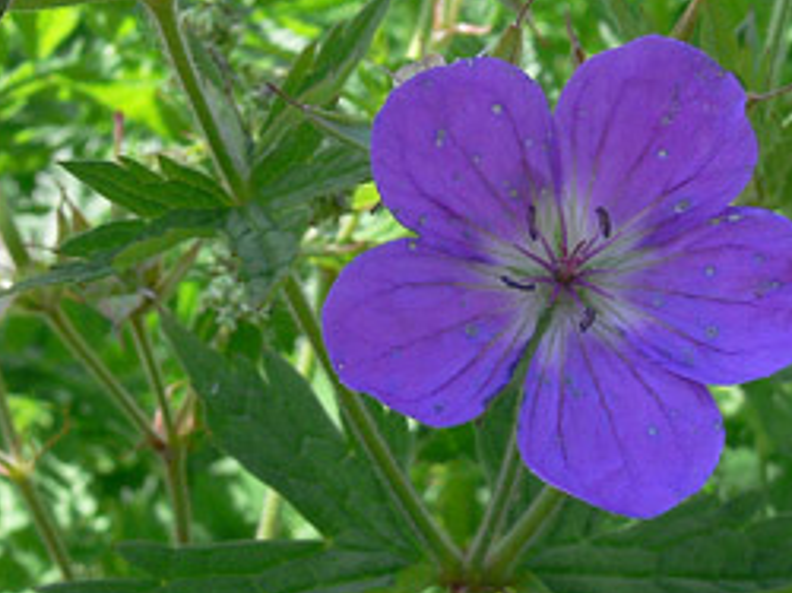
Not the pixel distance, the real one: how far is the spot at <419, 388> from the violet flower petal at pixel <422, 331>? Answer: Around 0.4 cm
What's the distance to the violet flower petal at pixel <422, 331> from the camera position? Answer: Around 17.3 cm
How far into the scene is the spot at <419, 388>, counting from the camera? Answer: Around 17.1 cm
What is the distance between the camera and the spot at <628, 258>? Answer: Around 17.8 cm
